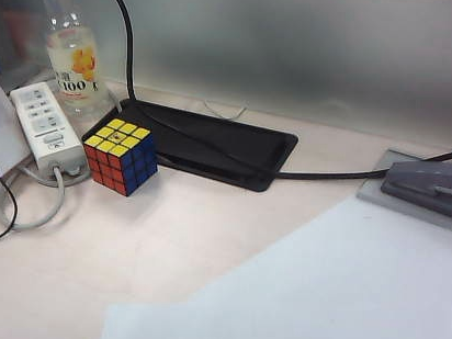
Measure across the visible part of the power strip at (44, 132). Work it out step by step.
Actual size ≈ 5.7 cm
Edge pixels: (26, 139), (70, 123)
Apparent size = √((70 − 26)² + (139 − 123)²) = 47 px
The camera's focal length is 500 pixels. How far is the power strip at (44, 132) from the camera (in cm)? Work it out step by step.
Distance = focal length × actual size ÷ apparent size = 500 × 5.7 ÷ 47 = 60.6 cm
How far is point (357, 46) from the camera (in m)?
0.55
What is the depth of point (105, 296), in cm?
48.0
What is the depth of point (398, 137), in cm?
59.4
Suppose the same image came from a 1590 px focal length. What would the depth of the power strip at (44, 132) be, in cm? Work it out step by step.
Distance = focal length × actual size ÷ apparent size = 1590 × 5.7 ÷ 47 = 192.8 cm
